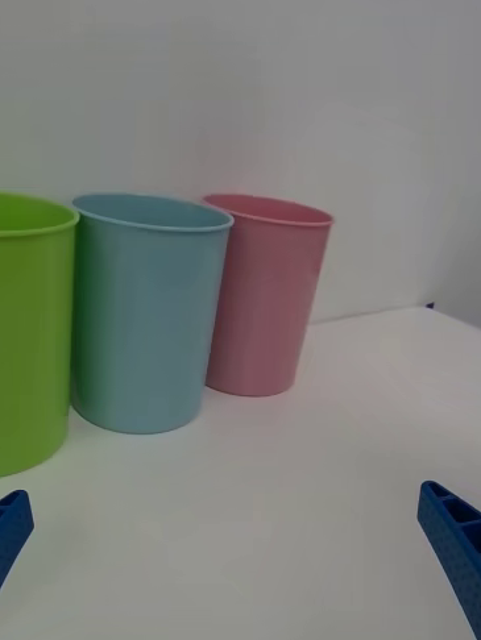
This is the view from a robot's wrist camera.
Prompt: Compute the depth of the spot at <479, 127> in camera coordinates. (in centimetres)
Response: Depth: 96 centimetres.

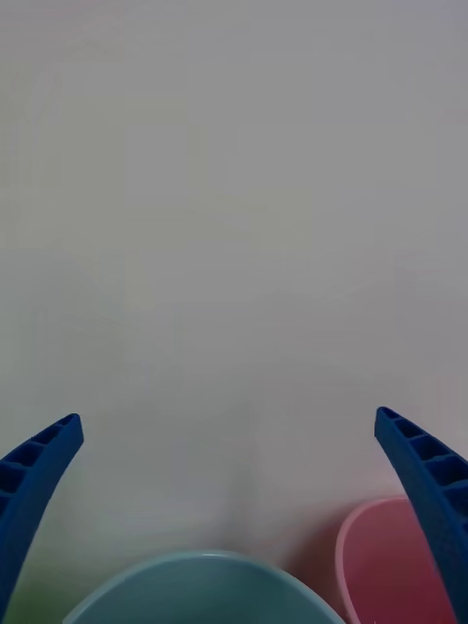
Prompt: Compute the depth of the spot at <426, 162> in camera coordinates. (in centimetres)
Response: Depth: 25 centimetres.

